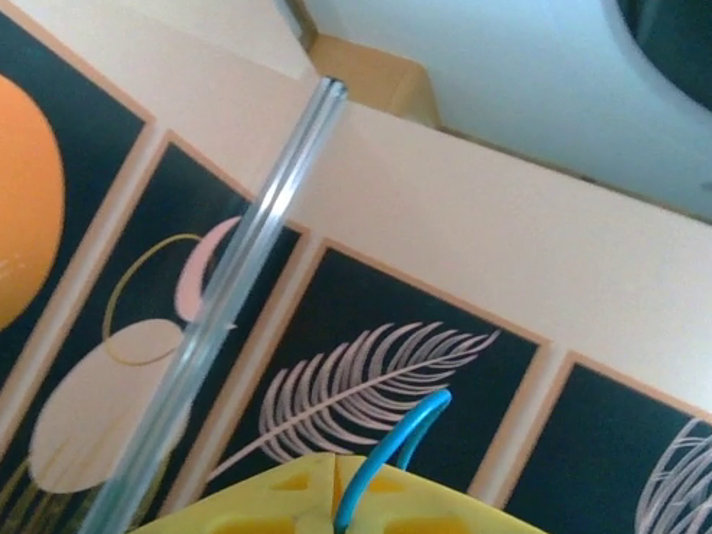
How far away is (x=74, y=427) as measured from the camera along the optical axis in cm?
66.3

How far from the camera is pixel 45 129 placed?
1.535 feet

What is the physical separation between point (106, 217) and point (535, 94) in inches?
101.67

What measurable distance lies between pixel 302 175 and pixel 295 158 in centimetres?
2.7

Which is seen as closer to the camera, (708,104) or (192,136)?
(192,136)

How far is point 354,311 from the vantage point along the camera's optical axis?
0.771 m

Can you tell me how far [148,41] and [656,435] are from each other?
67.6cm

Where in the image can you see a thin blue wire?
(389, 452)

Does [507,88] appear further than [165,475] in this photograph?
Yes

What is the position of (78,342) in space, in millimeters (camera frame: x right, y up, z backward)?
(-305, -84, -608)

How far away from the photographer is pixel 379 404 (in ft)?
2.421

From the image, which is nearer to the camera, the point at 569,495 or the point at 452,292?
the point at 569,495

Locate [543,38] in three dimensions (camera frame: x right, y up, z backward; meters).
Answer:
(0.755, 0.924, -2.357)

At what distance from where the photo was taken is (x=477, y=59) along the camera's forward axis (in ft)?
8.878

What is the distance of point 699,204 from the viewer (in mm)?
3050

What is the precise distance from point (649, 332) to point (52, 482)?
73.1cm

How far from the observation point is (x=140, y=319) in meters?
0.689

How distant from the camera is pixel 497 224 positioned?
74.4 centimetres
